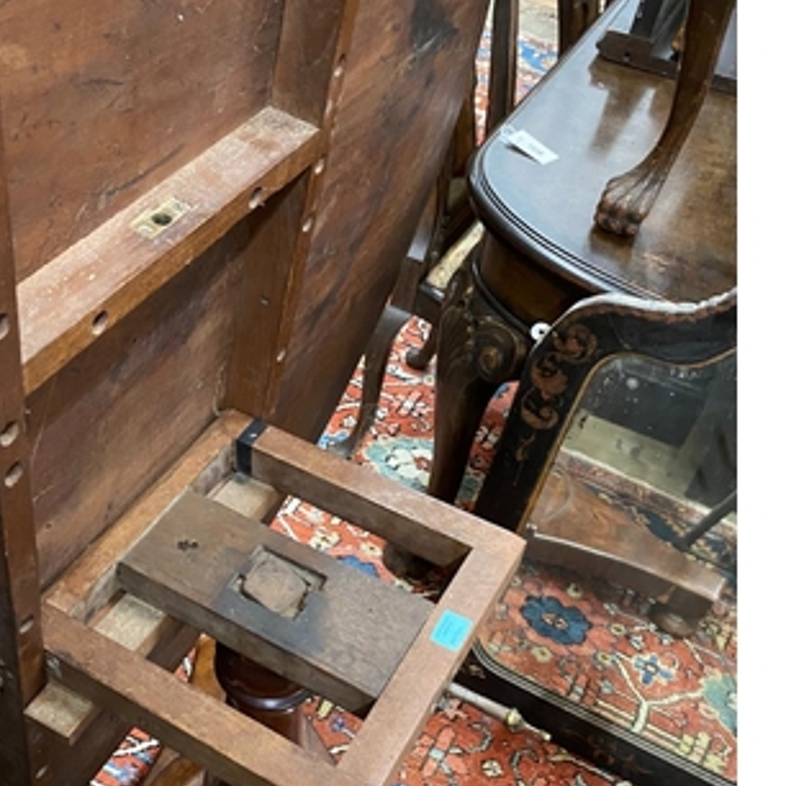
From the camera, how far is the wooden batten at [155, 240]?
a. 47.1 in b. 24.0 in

a

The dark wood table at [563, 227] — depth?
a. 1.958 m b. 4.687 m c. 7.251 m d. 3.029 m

a

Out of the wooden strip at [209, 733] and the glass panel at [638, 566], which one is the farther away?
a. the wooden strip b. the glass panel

b

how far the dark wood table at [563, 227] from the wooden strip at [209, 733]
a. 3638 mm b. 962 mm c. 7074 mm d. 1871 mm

b

